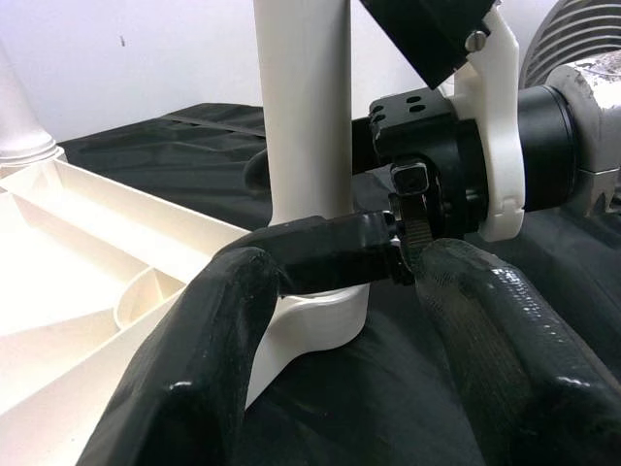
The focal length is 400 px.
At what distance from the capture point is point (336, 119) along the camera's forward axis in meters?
0.16

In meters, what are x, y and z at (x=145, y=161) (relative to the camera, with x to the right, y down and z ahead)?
(-0.185, -0.080, 0.433)

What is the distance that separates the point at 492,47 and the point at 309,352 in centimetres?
15.2

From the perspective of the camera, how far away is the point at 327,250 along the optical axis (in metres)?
0.12

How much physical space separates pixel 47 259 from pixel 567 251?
0.34m

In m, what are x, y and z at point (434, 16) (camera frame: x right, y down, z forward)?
(0.031, -0.056, 0.101)

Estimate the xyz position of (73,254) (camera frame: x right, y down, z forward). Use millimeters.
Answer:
(-162, 14, 265)

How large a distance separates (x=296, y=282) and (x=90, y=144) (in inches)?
18.27

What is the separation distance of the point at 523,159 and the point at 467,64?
38mm

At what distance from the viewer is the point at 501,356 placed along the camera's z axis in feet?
0.20

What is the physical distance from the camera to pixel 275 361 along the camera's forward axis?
0.590 ft

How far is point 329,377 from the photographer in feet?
0.61

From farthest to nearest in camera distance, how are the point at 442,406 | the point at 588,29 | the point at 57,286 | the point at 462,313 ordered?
the point at 588,29 > the point at 57,286 > the point at 442,406 > the point at 462,313

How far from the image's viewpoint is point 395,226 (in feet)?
0.42

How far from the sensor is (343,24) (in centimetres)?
14.5

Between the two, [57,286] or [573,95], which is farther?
[57,286]

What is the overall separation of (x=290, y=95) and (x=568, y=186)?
0.11m

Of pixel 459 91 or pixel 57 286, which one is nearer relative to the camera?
pixel 459 91

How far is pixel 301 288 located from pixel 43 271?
0.703ft

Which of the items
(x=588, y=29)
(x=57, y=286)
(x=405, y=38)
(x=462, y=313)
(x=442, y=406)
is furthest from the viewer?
(x=588, y=29)

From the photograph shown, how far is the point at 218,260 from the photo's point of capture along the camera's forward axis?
3.53 inches

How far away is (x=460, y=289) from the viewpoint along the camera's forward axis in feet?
0.24
